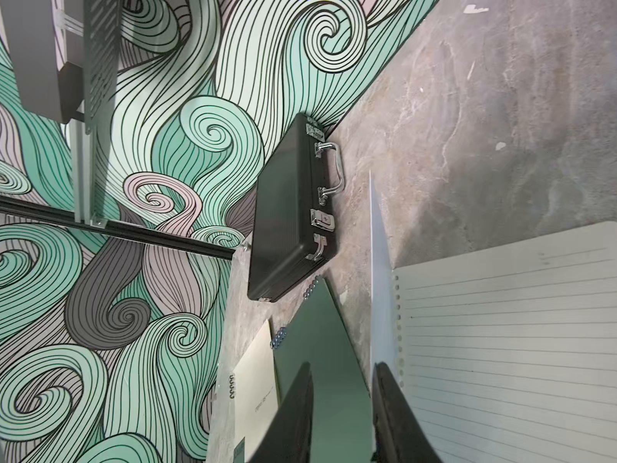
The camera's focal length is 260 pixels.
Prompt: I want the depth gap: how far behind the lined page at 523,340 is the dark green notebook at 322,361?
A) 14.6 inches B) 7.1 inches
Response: B

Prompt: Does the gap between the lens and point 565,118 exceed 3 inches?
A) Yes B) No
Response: A

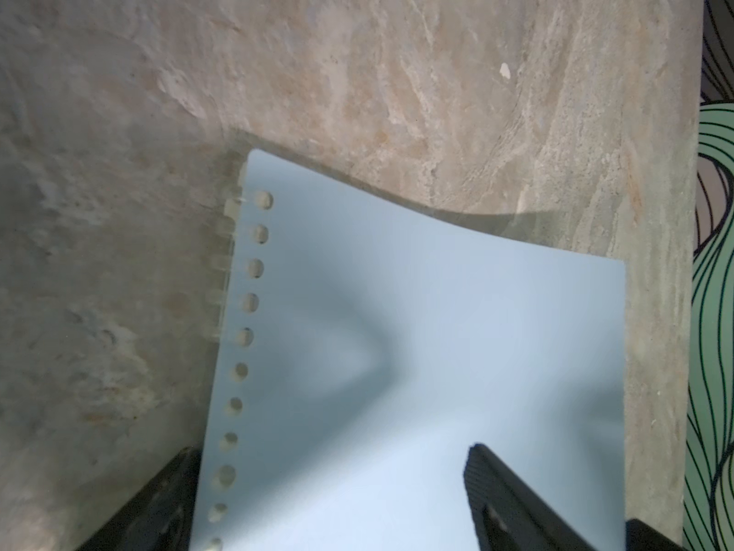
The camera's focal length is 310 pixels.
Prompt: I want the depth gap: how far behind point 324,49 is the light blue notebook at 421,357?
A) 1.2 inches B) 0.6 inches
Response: A

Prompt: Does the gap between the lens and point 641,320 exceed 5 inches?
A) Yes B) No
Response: A

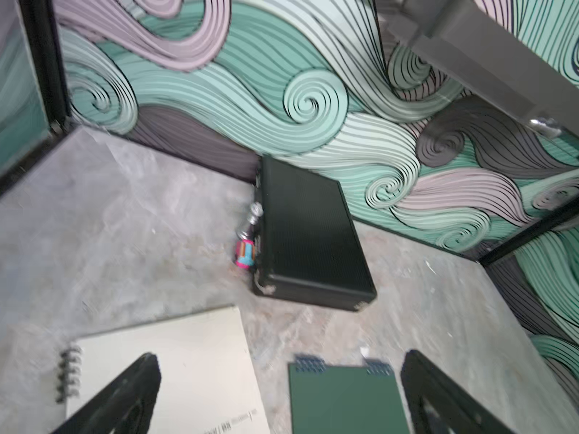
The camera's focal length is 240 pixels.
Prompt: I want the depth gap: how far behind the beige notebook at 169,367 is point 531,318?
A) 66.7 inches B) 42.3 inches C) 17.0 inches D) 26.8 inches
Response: C

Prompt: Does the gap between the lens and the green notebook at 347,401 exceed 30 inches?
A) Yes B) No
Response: B

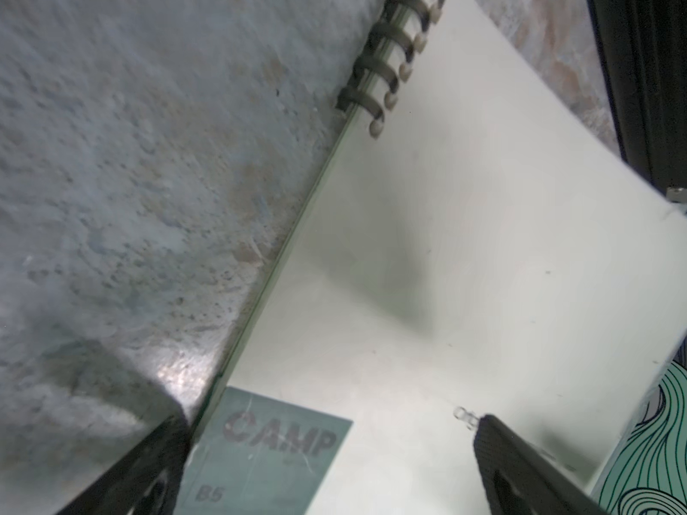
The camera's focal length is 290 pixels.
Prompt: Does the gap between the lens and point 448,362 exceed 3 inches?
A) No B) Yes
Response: B

